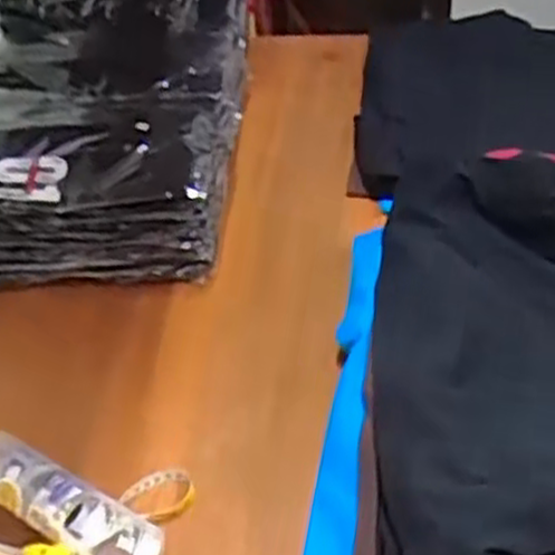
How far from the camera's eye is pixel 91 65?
125.2cm

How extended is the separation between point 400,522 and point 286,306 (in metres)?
0.46

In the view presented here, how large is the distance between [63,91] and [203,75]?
0.566ft

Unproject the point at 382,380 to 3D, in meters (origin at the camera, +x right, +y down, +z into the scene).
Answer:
(0.081, 0.080, 0.654)

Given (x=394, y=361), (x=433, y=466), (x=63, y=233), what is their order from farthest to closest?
(x=63, y=233) > (x=394, y=361) > (x=433, y=466)

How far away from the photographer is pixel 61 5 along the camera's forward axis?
4.168 feet

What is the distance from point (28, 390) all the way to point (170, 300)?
0.580 ft

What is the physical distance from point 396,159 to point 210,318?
32.5 centimetres

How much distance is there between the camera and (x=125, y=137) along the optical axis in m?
1.00

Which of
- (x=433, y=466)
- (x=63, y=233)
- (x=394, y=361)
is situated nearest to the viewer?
(x=433, y=466)

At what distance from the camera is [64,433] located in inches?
37.92

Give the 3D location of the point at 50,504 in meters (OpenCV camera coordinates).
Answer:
(-0.180, 0.184, 0.710)

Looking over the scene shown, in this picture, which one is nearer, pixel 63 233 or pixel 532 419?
pixel 532 419

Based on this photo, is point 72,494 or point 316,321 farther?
point 316,321

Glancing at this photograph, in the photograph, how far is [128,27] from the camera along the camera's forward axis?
121.8 cm

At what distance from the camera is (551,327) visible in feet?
2.56

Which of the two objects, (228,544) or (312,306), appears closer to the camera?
(228,544)

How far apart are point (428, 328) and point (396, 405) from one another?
0.335 feet

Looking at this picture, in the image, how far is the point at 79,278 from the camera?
1017 mm

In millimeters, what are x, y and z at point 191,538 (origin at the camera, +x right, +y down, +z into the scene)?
(-72, 221, 721)

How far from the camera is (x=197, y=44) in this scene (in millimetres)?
1233

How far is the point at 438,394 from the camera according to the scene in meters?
0.67
